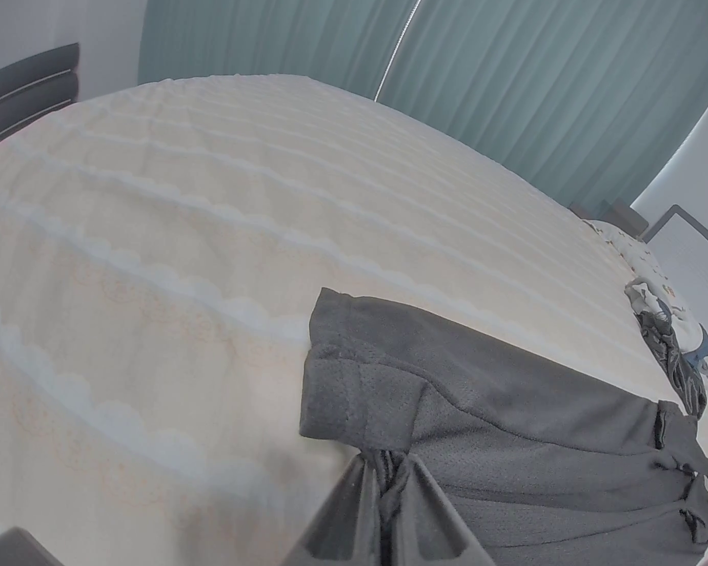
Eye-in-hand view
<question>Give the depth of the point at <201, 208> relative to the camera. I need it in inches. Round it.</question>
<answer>Roughly 7in</answer>
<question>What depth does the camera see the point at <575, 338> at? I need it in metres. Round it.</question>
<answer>Roughly 0.24m</answer>
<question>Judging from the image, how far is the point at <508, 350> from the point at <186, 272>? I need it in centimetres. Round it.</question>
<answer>Roughly 22cm</answer>
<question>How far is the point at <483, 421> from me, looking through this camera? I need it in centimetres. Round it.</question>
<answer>Roughly 13cm</answer>
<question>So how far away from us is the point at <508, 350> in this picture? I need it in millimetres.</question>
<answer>Roughly 168mm</answer>
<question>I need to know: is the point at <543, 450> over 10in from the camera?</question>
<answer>No</answer>
